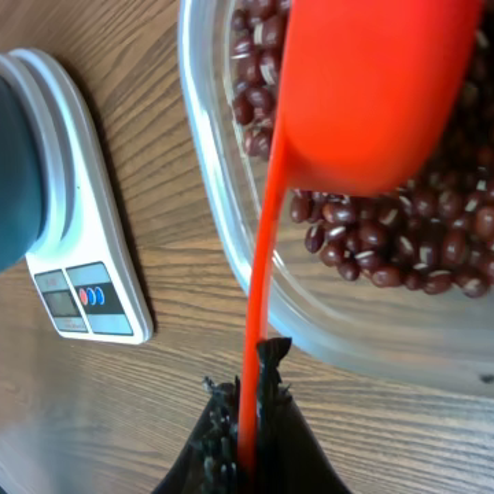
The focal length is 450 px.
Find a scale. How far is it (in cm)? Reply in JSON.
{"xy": [80, 262], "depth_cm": 31.5}
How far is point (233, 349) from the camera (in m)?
0.253
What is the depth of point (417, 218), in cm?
11.4
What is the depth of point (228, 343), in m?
0.256
